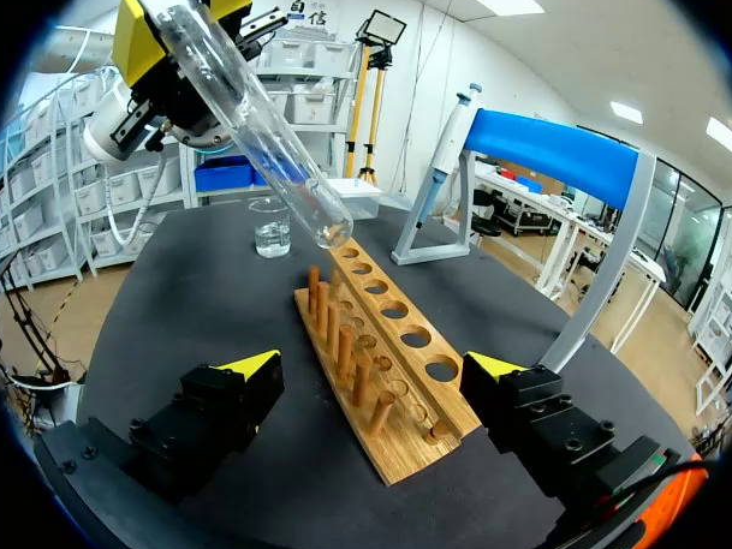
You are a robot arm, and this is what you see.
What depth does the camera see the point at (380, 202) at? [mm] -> approximately 582 mm
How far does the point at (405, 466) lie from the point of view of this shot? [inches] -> approximately 5.7 in
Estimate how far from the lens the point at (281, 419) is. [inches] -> approximately 7.2 in
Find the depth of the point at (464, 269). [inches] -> approximately 16.6 in
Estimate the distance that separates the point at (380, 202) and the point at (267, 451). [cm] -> approximately 54.1 cm
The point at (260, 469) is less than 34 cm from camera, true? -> yep
